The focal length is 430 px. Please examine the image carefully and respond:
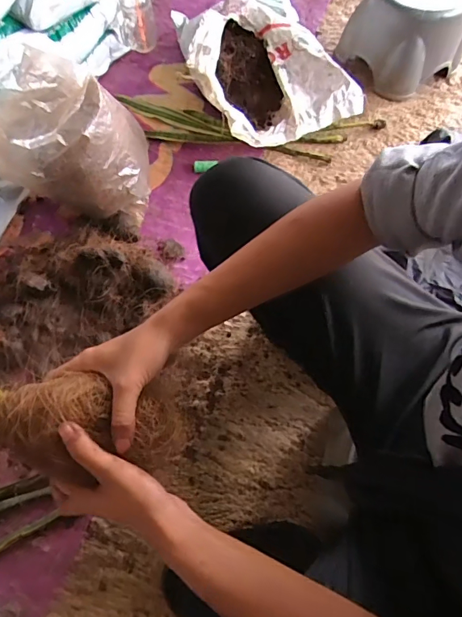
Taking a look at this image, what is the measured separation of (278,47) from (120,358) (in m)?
0.811

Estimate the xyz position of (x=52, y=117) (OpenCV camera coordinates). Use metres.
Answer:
(-0.281, -0.299, 0.640)

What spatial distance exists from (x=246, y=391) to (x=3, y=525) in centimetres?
40.9

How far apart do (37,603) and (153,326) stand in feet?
1.617

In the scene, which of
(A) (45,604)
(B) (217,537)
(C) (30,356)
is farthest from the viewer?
(C) (30,356)

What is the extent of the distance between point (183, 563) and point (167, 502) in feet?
0.139

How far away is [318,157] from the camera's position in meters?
0.903

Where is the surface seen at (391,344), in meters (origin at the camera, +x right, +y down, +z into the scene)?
(0.164, 0.036, 0.452)

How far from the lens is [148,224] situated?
0.838 meters

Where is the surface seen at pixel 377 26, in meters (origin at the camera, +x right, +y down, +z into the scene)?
(0.308, -0.594, 0.880)

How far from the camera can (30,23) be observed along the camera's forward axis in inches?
30.11

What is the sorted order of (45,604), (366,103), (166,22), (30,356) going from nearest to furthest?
(45,604), (30,356), (366,103), (166,22)

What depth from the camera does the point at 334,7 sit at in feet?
3.452

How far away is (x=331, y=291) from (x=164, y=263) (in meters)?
0.436

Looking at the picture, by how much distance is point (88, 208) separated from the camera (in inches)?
30.65

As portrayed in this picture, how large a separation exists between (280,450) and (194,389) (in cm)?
16.7

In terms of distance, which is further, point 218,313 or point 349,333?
point 349,333

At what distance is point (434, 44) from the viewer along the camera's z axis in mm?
879

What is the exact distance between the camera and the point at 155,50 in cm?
102.6

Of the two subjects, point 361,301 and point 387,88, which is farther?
point 387,88

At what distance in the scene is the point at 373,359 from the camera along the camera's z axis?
0.449m

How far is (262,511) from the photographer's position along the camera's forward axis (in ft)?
2.162

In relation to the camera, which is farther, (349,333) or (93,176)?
(93,176)
